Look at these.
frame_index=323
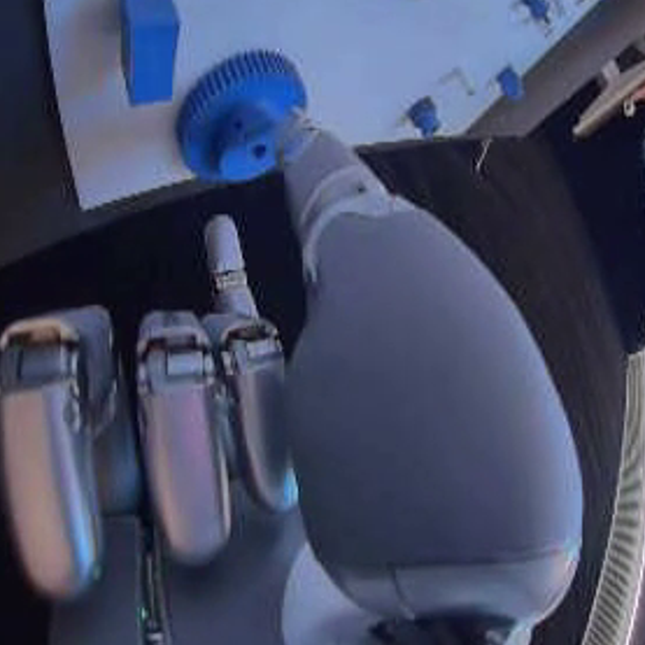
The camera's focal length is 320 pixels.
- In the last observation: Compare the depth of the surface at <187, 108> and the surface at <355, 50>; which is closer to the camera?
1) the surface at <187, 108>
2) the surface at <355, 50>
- 1)
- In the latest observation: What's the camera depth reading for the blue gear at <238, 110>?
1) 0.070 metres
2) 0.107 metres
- 2)
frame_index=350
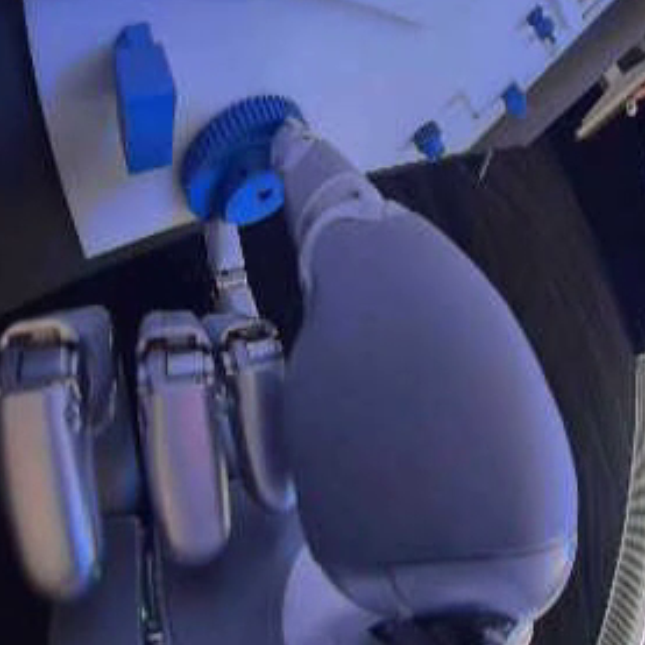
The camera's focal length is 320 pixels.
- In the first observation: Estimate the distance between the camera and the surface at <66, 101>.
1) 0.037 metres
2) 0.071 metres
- 2)
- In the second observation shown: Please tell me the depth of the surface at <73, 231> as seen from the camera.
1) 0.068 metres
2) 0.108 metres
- 2)
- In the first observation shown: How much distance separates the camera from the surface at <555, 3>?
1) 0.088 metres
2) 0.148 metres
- 2)
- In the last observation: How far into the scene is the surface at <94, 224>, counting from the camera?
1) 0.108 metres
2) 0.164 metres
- 1)
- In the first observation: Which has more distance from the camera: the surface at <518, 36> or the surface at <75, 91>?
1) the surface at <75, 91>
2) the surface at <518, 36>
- 2)
